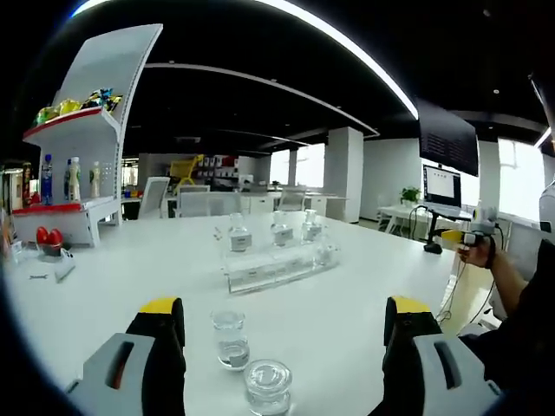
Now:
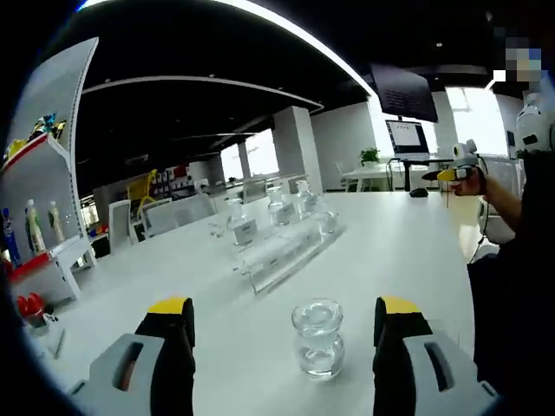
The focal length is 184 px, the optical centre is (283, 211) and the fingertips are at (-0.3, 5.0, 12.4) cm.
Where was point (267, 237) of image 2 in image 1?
[259, 252]
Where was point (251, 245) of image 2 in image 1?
[242, 254]
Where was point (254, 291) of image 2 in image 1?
[229, 290]
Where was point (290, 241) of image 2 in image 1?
[276, 262]
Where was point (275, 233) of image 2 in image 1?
[268, 251]
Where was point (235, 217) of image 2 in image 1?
[237, 228]
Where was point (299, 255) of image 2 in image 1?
[281, 275]
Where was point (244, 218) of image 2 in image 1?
[244, 231]
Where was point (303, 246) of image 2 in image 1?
[287, 270]
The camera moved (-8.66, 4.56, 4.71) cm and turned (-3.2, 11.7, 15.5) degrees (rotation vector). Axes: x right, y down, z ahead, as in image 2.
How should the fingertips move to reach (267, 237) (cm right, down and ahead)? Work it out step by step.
Match in image 1: (259, 252)
Lens distortion: small
With the camera's turn undone = (259, 252) rotated by (3.2, -11.7, -15.5) degrees = (231, 253)
Parallax in x = 231 - 267 = -36 px
Pixels from centre = 231 - 283 = -52 px
Depth = (focal length * move right - pixels from centre * move ahead) / parallax = (184 * (-8.66) - (-52) * 4.71) / (-36) = (-1593.44 - (-244.92)) / (-36) = -1348.52 / (-36) = 37.5 cm
Right of the camera = (x - centre x) * depth / focal length = (267 - 283) * 37.5 / 184 = -3.3 cm
Down from the camera = (y - centre y) * depth / focal length = (237 - 211) * 37.5 / 184 = 5.3 cm
Offset = (right, down, depth) - fingertips = (-3.3, 5.3, 37.5) - (-0.3, 5.0, 12.4) = (-3.0, 0.3, 25.1) cm
Between the fingers? no
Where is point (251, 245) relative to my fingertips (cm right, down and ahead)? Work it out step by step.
Match in image 1: (242, 254)
Lens distortion: small
With the camera's turn undone = (242, 254) rotated by (3.2, -11.7, -15.5) degrees = (214, 261)
Parallax in x = 214 - 251 = -37 px
Pixels from centre = 214 - 283 = -69 px
Depth = (focal length * move right - pixels from centre * move ahead) / parallax = (184 * (-8.66) - (-69) * 4.71) / (-37) = (-1593.44 - (-324.99)) / (-37) = -1268.45 / (-37) = 34.3 cm
Right of the camera ~ -6.1 cm
Down from the camera ~ 6.5 cm
Offset = (right, down, depth) - fingertips = (-6.1, 6.5, 34.3) - (-0.3, 5.0, 12.4) = (-5.8, 1.5, 21.9) cm
Between the fingers? no
